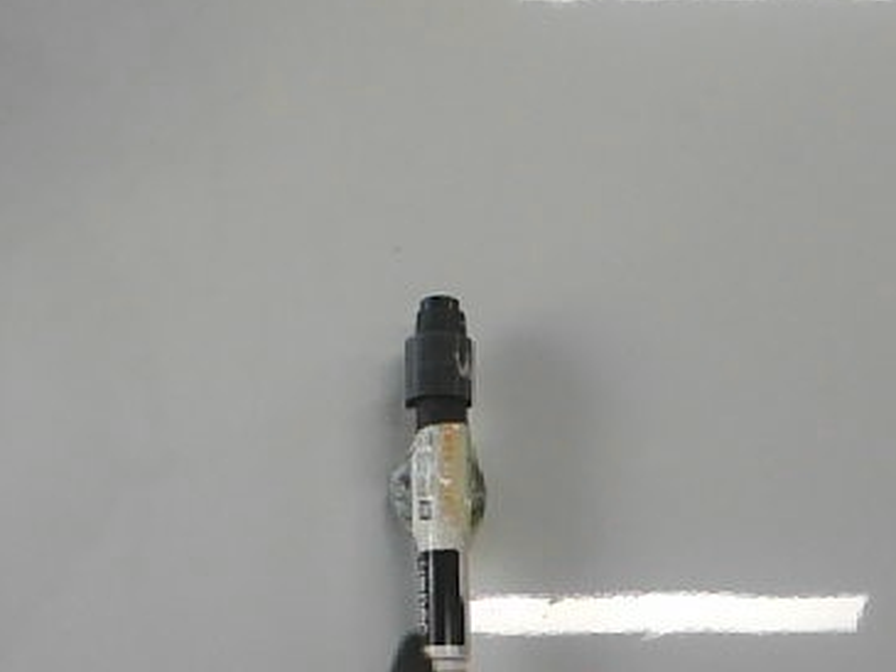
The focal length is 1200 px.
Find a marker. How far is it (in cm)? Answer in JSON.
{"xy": [438, 489], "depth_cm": 35.4}
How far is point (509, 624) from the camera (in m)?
0.374
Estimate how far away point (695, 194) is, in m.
0.400
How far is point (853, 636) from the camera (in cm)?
37.4
